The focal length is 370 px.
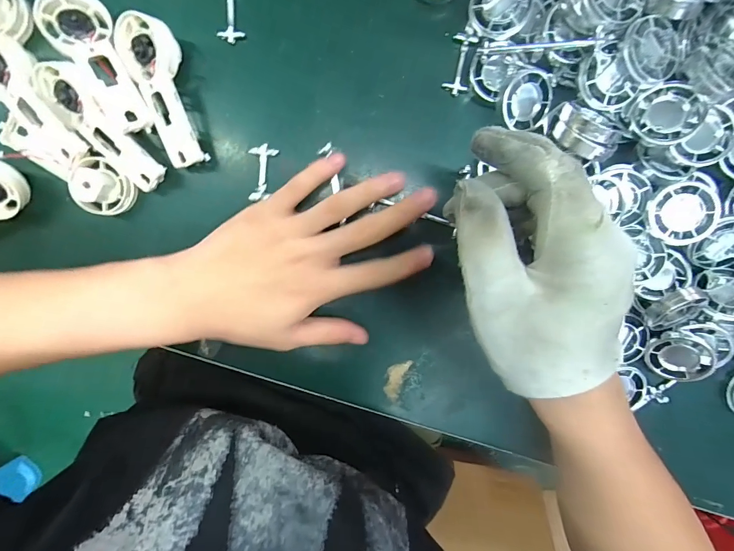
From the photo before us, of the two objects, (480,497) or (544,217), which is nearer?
(544,217)

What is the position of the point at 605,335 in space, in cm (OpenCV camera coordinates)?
(10.8, 2.7, 16.6)

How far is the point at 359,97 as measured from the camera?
25.8 centimetres

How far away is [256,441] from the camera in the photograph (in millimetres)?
253

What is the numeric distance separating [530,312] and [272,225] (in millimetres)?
162

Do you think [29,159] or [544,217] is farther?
[29,159]

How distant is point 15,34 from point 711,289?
20.21 inches

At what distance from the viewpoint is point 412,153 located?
0.864 ft

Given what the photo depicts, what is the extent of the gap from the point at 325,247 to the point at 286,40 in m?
0.148

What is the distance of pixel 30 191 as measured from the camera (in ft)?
0.861

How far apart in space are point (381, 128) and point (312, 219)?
0.086m

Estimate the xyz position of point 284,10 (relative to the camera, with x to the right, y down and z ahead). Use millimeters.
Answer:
(-57, -183, 252)

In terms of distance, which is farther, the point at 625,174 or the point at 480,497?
the point at 480,497

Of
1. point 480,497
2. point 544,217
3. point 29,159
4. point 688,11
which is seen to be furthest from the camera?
point 480,497

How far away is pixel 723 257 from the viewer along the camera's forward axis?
0.261 m

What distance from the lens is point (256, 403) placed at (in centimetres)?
37.9

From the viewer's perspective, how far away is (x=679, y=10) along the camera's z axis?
0.218 metres

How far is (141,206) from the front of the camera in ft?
0.888

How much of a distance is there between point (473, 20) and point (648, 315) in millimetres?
235

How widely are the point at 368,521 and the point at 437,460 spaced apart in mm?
208

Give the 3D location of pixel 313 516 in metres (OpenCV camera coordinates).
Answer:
(-0.032, 0.145, 0.221)

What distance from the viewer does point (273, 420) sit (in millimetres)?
376

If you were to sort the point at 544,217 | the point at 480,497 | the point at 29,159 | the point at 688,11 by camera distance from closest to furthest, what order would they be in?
1. the point at 544,217
2. the point at 688,11
3. the point at 29,159
4. the point at 480,497
